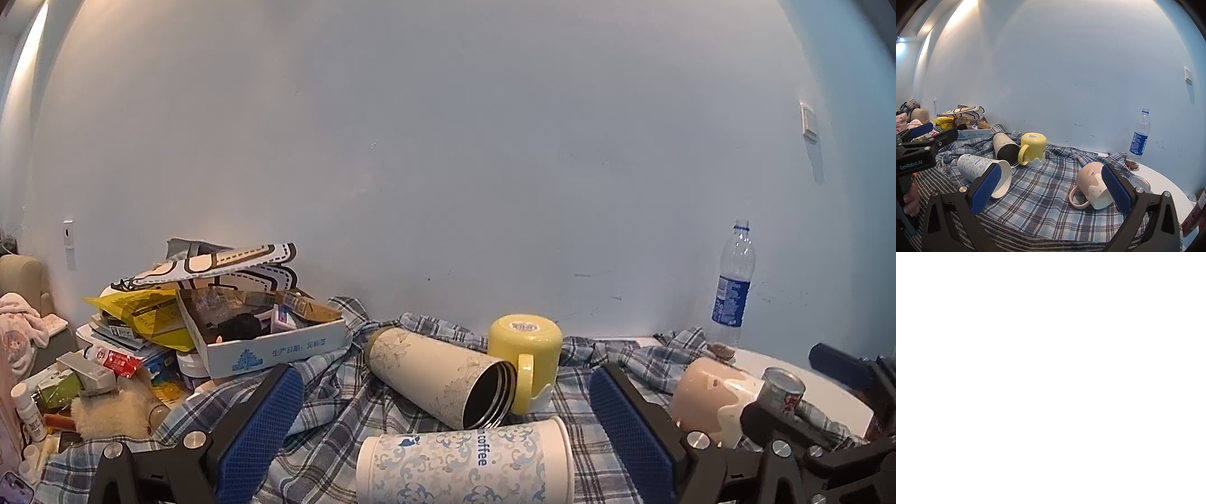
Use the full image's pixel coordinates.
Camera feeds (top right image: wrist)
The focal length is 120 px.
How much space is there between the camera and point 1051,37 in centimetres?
44.6

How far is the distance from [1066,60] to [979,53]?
56.0cm

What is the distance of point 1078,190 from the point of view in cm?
26.7

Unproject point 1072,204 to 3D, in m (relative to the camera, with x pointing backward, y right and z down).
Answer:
(-0.211, 0.046, 0.158)

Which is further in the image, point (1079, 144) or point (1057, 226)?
point (1079, 144)

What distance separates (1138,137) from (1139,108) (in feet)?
0.584

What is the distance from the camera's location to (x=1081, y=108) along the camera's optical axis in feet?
1.631

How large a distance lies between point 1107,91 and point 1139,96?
162 millimetres

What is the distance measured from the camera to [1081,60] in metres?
0.446

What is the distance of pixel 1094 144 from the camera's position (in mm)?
518

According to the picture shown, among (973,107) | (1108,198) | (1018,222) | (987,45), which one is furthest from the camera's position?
(987,45)

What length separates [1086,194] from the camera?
21.4 cm

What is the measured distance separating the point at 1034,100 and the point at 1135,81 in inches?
19.07

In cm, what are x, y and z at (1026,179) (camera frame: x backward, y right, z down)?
(-29.5, -6.5, 13.4)

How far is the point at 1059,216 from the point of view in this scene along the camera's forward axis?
7.29 inches

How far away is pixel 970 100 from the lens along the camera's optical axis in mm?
629

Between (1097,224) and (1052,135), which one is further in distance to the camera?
(1052,135)
